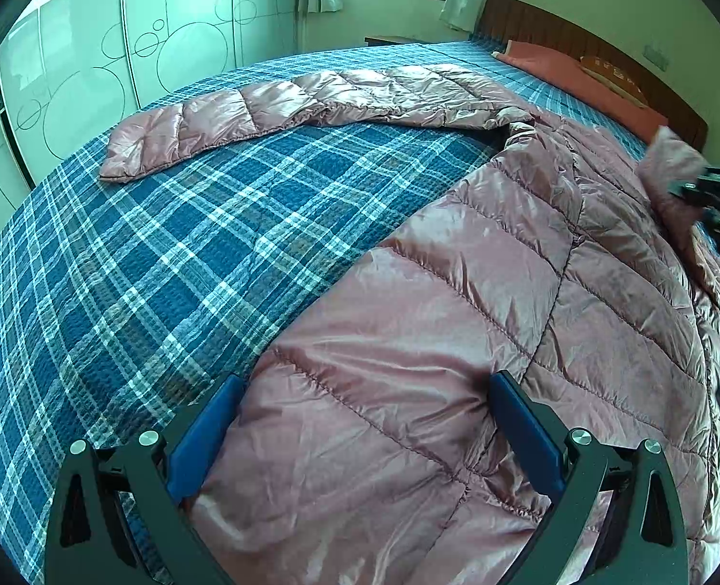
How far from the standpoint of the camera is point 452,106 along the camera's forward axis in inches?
9.68

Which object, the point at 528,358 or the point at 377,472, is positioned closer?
the point at 377,472

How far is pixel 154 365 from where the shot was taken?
0.345 ft

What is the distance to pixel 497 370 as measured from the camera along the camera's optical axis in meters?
0.113

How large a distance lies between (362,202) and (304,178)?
1.73 inches

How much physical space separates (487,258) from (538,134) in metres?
0.197

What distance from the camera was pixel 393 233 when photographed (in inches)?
6.06

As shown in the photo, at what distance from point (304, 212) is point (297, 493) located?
0.140 metres

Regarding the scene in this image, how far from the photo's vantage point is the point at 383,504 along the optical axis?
0.081 meters

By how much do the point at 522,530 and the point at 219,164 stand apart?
10.69 inches

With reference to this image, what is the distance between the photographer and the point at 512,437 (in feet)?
0.279

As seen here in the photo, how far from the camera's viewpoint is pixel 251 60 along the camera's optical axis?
155.6 centimetres

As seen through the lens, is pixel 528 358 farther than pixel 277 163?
No

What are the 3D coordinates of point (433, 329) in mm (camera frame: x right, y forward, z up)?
(30, 120, -15)

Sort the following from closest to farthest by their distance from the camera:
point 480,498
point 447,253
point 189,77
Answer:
point 480,498 → point 447,253 → point 189,77

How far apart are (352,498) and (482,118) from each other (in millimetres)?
314

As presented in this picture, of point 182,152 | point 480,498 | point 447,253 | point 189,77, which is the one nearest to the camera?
point 480,498

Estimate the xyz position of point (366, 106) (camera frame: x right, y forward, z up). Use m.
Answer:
(0.005, 0.229, 0.166)

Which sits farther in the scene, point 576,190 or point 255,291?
point 576,190

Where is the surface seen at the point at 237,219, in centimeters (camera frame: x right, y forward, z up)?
(-7.0, 15.6, 4.2)

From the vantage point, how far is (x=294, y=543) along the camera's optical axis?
0.069m

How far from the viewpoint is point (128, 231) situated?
0.145 m

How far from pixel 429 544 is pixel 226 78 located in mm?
517
